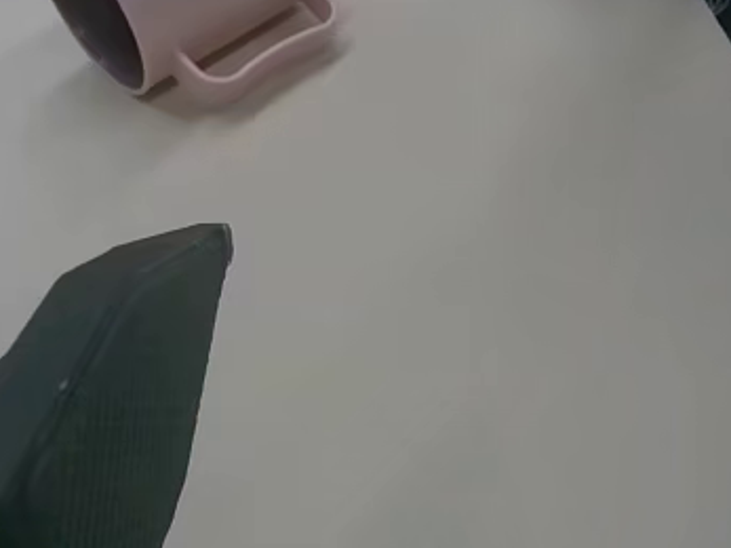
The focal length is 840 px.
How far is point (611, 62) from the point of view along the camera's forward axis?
0.33 metres

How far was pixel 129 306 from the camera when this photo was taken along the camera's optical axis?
7.7 cm

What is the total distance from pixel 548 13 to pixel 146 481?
0.33m

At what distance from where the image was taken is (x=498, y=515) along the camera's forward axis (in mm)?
210

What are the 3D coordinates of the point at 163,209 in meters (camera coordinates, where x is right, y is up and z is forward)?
(-0.075, 0.025, 0.319)

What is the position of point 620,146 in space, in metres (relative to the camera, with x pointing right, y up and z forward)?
(0.093, 0.046, 0.293)

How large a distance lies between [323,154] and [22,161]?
0.430 feet

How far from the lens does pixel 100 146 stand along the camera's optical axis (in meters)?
0.35

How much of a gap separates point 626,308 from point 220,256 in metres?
0.17

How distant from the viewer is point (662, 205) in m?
0.27

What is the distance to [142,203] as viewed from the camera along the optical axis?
0.32 m

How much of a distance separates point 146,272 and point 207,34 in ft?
0.94

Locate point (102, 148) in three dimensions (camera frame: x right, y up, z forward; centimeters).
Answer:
(-10.8, 5.2, 35.4)

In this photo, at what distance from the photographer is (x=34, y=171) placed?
0.35m

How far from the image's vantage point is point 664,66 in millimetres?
320

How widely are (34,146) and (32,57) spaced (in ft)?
0.25

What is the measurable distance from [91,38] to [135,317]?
326 mm

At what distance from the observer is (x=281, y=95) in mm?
354
